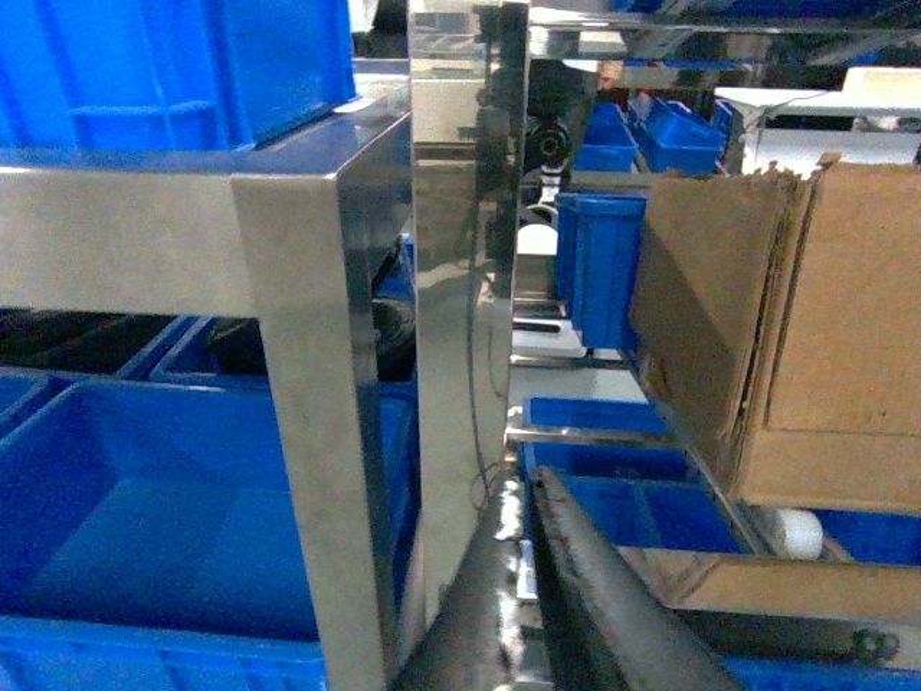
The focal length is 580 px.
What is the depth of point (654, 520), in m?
0.78
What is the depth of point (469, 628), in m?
0.06
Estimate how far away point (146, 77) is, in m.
0.26
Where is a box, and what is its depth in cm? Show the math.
Pixel: (774, 313)
Opposite edges: (776, 174), (776, 504)
Apparent size = 504 - 174 = 330 px
Physical size ≈ 18.7 cm
Distance = focal length × physical size / apparent size = 580 × 18.7 / 330 = 32.9 cm
